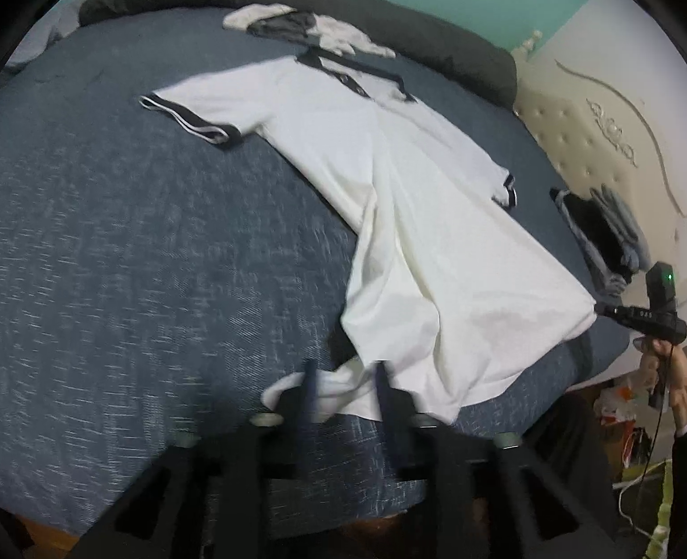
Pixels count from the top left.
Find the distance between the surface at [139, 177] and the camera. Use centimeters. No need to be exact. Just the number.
19
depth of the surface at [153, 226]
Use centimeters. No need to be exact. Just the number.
18
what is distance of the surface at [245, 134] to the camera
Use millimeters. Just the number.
259
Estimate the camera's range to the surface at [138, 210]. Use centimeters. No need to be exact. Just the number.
18
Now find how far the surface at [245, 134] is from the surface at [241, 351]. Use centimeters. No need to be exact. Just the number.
23
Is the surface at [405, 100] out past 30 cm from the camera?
Yep
